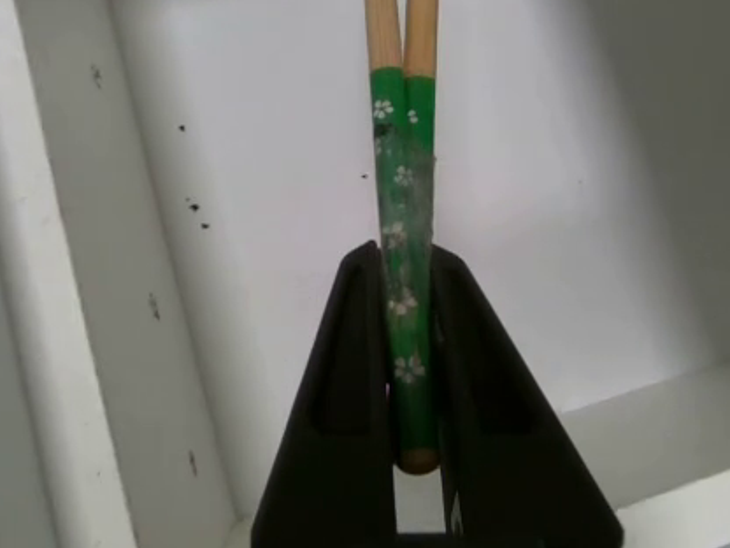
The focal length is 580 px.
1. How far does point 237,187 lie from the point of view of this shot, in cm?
roughly 29.2 cm
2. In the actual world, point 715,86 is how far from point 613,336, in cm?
roughly 14.8 cm
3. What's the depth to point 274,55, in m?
roughly 0.304 m
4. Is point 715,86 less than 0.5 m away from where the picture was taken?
yes
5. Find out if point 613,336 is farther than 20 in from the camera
no
